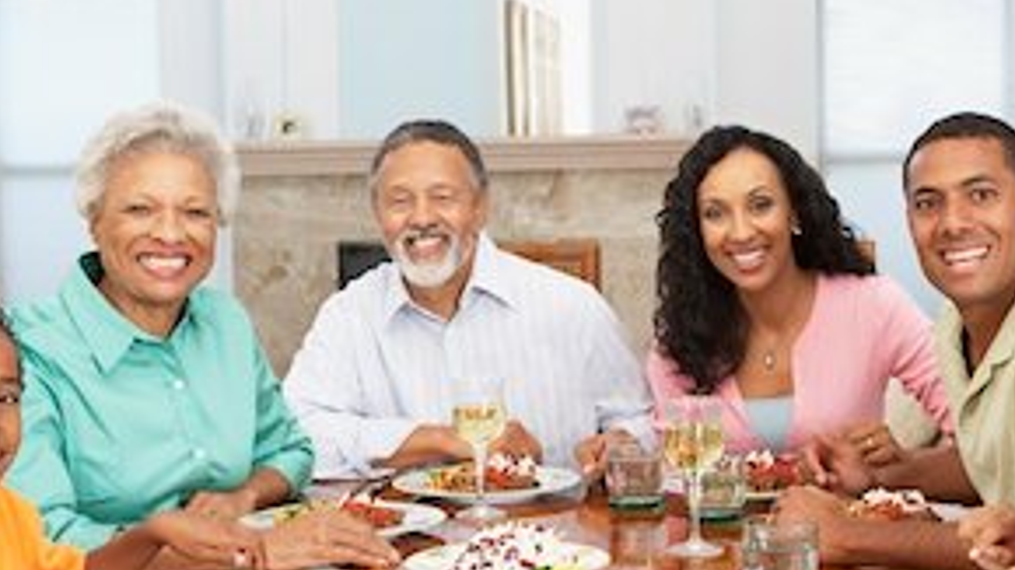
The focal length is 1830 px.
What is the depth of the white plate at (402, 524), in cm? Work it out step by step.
Endpoints: (242, 519), (446, 519)
Actual span ≈ 25.2 cm
Span in pixels = 446 − 242 = 204 px
Distance = focal length × actual span ÷ span in pixels = 1830 × 25.2 ÷ 204 = 226.1 cm
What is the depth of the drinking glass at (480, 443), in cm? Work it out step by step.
Endpoints: (479, 375), (479, 521)
Actual span ≈ 18.4 cm
Span in pixels = 521 − 375 = 146 px
Distance = focal length × actual span ÷ span in pixels = 1830 × 18.4 ÷ 146 = 230.6 cm
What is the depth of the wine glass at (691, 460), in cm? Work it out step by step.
Endpoints: (693, 397), (693, 559)
Actual span ≈ 18.4 cm
Span in pixels = 559 − 397 = 162 px
Distance = focal length × actual span ÷ span in pixels = 1830 × 18.4 ÷ 162 = 207.9 cm
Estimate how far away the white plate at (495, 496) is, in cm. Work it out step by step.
Endpoints: (391, 486), (583, 484)
Actual span ≈ 26.2 cm
Span in pixels = √((583 − 391)² + (486 − 484)²) = 192 px
Distance = focal length × actual span ÷ span in pixels = 1830 × 26.2 ÷ 192 = 249.7 cm
